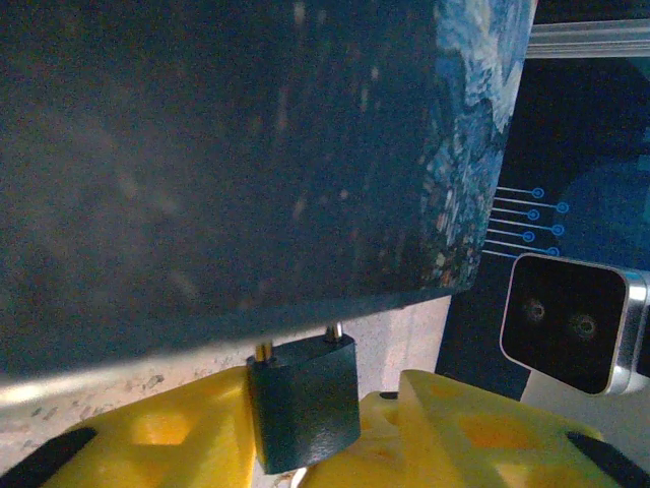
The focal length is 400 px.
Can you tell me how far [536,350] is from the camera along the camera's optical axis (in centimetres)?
14.4

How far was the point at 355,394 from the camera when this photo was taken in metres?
0.089

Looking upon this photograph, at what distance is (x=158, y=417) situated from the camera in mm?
70

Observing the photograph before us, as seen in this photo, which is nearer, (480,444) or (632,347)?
(480,444)

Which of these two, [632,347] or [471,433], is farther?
[632,347]

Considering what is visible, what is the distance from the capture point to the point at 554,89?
653mm

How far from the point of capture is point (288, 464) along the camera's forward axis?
0.083 m

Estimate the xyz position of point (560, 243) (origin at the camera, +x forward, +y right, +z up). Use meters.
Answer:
(0.619, 0.371, 0.000)

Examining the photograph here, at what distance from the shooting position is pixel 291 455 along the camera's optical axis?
83 millimetres

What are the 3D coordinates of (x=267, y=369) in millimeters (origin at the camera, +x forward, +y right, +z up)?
(78, -11, -25)

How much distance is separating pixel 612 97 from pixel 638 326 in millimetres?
660

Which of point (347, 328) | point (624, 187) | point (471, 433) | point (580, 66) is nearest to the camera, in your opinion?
point (471, 433)

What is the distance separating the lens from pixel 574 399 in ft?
0.450

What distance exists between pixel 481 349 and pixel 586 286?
56.5 cm

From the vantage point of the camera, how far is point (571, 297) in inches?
5.28

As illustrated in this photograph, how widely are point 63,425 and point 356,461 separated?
0.230ft

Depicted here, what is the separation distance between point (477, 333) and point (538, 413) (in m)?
0.633
